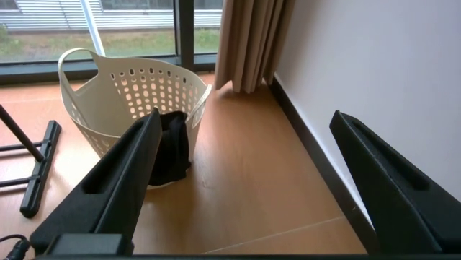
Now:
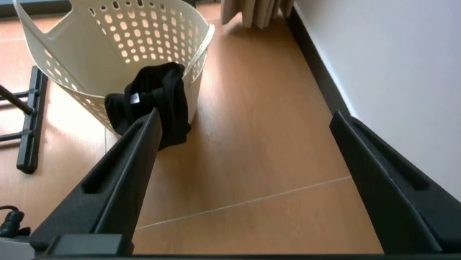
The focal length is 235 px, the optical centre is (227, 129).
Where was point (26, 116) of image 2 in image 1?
[36, 163]
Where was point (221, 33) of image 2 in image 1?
[214, 97]
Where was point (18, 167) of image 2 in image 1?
[21, 209]
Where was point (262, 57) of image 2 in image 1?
[250, 116]
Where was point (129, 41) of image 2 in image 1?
[138, 100]
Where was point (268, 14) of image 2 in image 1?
[254, 82]
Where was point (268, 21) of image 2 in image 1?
[254, 87]
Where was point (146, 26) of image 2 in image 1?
[154, 88]
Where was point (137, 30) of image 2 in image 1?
[146, 91]
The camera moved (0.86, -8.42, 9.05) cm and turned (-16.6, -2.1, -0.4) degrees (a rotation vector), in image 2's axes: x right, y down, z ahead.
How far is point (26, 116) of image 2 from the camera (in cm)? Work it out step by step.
Match in image 1: (36, 163)
Lens distortion: small
With the camera's turn undone = (36, 163) rotated by (16.6, 2.1, 0.4) degrees = (50, 93)
Disparity in x = 50 - 26 = 24 px
Pixels from centre = 50 - 227 = -177 px
Depth = (focal length · move right - pixels from centre · move ahead) / disparity = (235 · 0.86 - (-177) · 9.05) / 24 = (202.1 - (-1601.85)) / 24 = 1803.95 / 24 = 75.2 cm
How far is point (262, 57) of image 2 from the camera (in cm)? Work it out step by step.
Match in image 1: (250, 116)
Lens distortion: small
With the camera's turn undone = (250, 116) rotated by (16.6, 2.1, 0.4) degrees = (261, 45)
Disparity in y = 45 - 57 = -12 px
Pixels from centre = 45 - 129 = -84 px
Depth = (focal length · move down - pixels from centre · move ahead) / disparity = (235 · (-8.42) - (-84) · 9.05) / (-12) = (-1978.7 - (-760.2)) / (-12) = -1218.5 / (-12) = 101.5 cm
